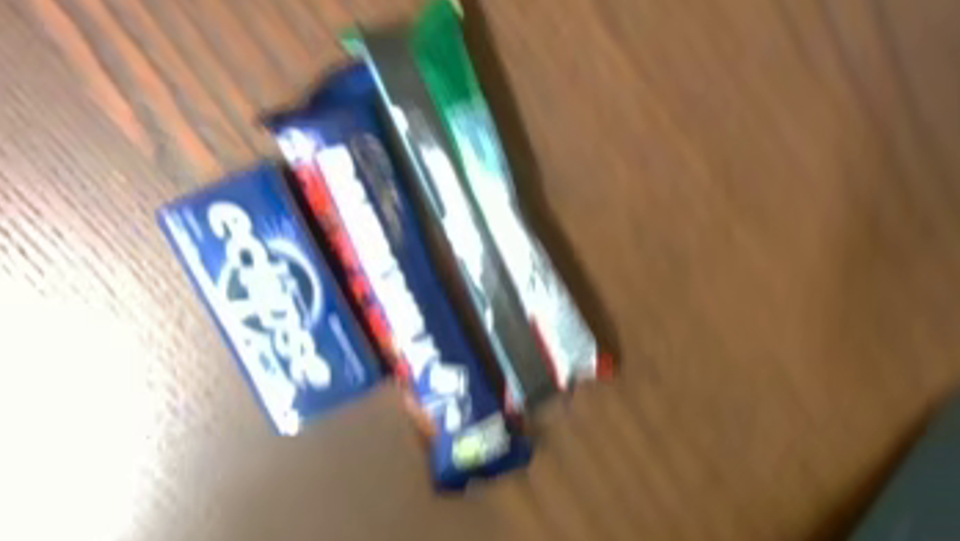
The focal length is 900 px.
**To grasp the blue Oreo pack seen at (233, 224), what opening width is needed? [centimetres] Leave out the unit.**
3.7

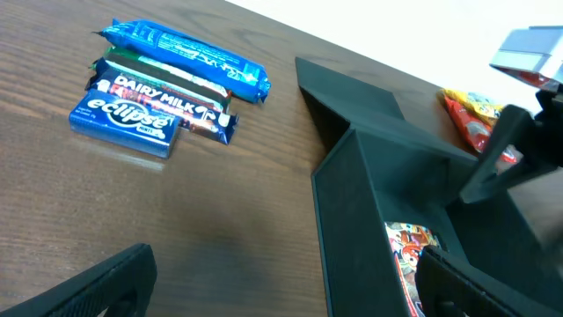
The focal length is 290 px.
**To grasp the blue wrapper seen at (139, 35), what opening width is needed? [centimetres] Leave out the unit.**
3.7

